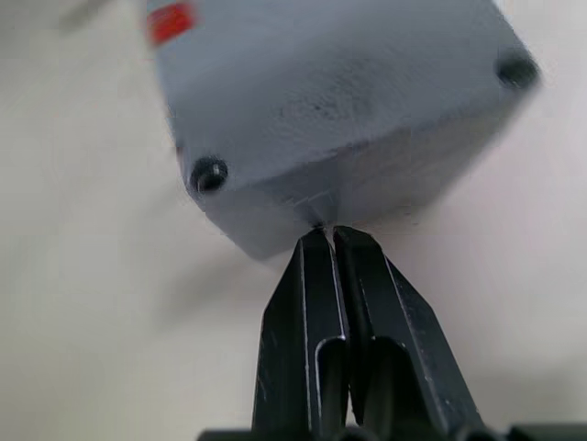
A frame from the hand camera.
The camera is separated from pixel (262, 151) by 6.8 cm.
Going straight from pixel (262, 151) to pixel (330, 130) covers 1.3 cm.
Taking pixel (510, 74) as the reference, pixel (396, 233) is farther away by 4.0 cm.
